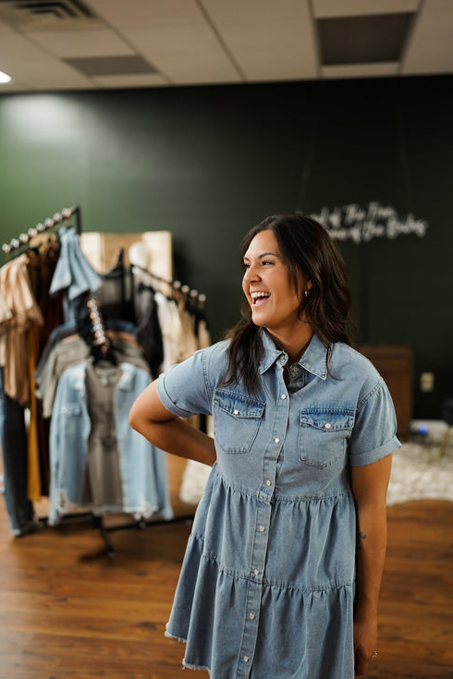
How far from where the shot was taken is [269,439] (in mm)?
1382

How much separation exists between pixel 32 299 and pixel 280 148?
10.4ft

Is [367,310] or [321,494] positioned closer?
[321,494]

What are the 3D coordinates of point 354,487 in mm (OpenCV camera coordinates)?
(271, 313, 1460)

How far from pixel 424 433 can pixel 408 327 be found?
93 centimetres

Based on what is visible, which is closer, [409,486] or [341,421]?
[341,421]

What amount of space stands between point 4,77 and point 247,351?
15.6 feet

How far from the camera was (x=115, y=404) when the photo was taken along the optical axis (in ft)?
11.5

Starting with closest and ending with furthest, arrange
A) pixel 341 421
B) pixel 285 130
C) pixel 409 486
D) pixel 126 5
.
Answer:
1. pixel 341 421
2. pixel 126 5
3. pixel 409 486
4. pixel 285 130

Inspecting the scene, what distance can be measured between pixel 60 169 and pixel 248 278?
527 cm

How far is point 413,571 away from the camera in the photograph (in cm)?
345

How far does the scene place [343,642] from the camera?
142 centimetres

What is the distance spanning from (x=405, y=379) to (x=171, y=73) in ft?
10.1

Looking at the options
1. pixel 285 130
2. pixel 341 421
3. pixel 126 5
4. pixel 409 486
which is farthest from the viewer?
pixel 285 130

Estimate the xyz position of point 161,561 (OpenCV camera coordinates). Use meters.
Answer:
(-0.33, 1.14, 3.55)

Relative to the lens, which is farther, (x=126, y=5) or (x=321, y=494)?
(x=126, y=5)

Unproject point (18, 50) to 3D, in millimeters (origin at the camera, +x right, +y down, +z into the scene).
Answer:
(-1426, -1988, 4716)

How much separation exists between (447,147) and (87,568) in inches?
174

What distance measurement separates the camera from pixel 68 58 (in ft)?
16.3

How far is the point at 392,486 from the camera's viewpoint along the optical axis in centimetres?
461

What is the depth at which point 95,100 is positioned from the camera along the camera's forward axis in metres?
6.09

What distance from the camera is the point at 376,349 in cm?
578

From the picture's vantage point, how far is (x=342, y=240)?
5.99m
